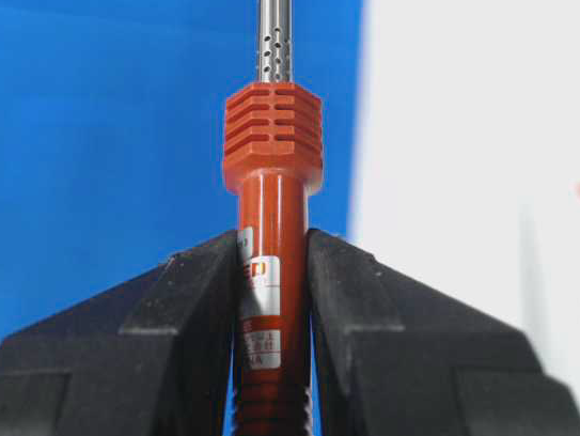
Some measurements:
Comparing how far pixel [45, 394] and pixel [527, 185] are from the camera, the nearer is pixel [45, 394].
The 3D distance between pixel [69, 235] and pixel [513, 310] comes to 22.4 centimetres.
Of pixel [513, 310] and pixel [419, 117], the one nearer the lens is pixel [513, 310].
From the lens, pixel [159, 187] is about 37.3 centimetres away.
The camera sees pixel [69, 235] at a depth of 36.2 centimetres.
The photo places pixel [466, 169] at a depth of 35.7 centimetres.
